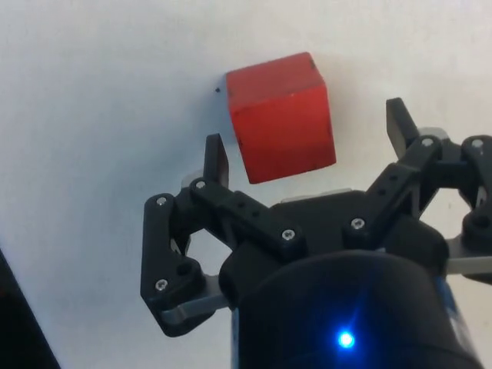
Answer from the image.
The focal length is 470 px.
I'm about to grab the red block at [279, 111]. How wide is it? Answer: Approx. 48 mm.
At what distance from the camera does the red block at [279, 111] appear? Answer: Approx. 233 mm.
